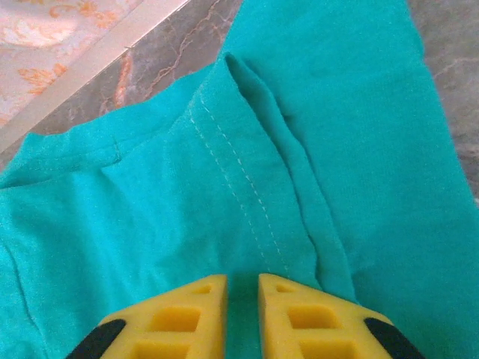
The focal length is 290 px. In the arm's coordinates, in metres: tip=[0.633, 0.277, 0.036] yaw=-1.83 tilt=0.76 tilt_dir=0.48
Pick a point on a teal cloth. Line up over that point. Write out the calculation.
Teal cloth: pixel (298, 161)
Going straight down, the gripper lands at: (243, 287)
Gap right in the picture ≈ 0.020 m
Gap up in the picture ≈ 0.039 m
Picture right, in the arm's axes = (cos(yaw), sin(yaw)) = (cos(-1.83), sin(-1.83)) = (-0.256, -0.967)
Picture up, in the arm's axes = (-sin(yaw), cos(yaw)) = (0.967, -0.256)
Move = gap right · picture right + gap up · picture up = 0.020 · (-0.256, -0.967) + 0.039 · (0.967, -0.256) = (0.033, -0.029) m
New position = tip + move = (0.633, 0.277) + (0.033, -0.029) = (0.666, 0.248) m
Length of the move = √(0.033² + (-0.029)²) = 0.044 m
Lined up before the move (within 0.02 m)? 0.044 ≥ 0.02, so no
